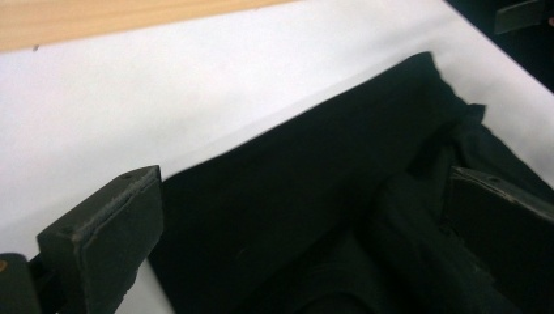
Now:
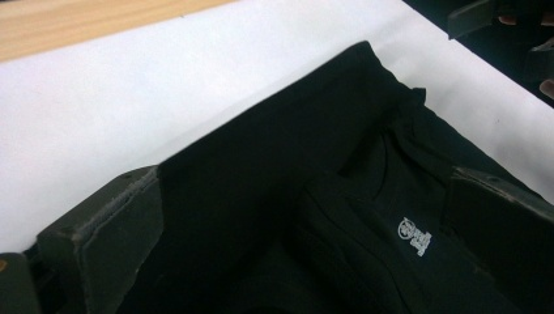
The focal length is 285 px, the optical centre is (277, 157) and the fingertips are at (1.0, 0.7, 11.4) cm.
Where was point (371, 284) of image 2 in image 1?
[446, 284]
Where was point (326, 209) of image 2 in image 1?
[404, 208]
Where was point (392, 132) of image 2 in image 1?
[456, 144]
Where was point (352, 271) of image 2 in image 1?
[427, 269]
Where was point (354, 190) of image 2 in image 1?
[428, 193]
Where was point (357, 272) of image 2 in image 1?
[432, 271]
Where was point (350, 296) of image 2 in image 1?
[423, 293]
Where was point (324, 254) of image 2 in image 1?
[400, 250]
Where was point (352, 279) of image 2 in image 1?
[426, 277]
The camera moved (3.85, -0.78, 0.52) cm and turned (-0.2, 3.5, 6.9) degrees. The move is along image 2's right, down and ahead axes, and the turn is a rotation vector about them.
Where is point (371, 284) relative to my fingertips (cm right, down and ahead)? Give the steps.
Match in image 1: (446, 284)
Lens distortion: small
With the camera's turn undone = (446, 284) rotated by (0.2, -3.5, -6.9) degrees = (436, 259)
Shift in x = 436 - 371 = 65 px
Pixels from centre = 436 - 277 = 159 px
Depth = (focal length * move right - pixels from centre * move ahead) / shift = (285 * 3.85 - 159 * 0.52) / 65 = (1097.25 - 82.68) / 65 = 1014.57 / 65 = 15.6 cm
Right of the camera ~ 5.3 cm
Down from the camera ~ 7.1 cm
Offset = (right, down, depth) - fingertips = (5.3, 7.1, 15.6) - (1.0, 0.7, 11.4) = (4.3, 6.4, 4.2) cm
Between the fingers? no
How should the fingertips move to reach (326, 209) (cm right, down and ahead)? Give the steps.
Match in image 1: (404, 208)
Lens distortion: small
With the camera's turn undone = (404, 208) rotated by (0.2, -3.5, -6.9) degrees = (389, 192)
Shift in x = 389 - 326 = 63 px
Pixels from centre = 389 - 277 = 112 px
Depth = (focal length * move right - pixels from centre * move ahead) / shift = (285 * 3.85 - 112 * 0.52) / 63 = (1097.25 - 58.24) / 63 = 1039.01 / 63 = 16.5 cm
Right of the camera = (x - centre x) * depth / focal length = (326 - 277) * 16.5 / 285 = 2.8 cm
Down from the camera = (y - centre y) * depth / focal length = (209 - 157) * 16.5 / 285 = 3.0 cm
Offset = (right, down, depth) - fingertips = (2.8, 3.0, 16.5) - (1.0, 0.7, 11.4) = (1.8, 2.3, 5.1) cm
Between the fingers? no
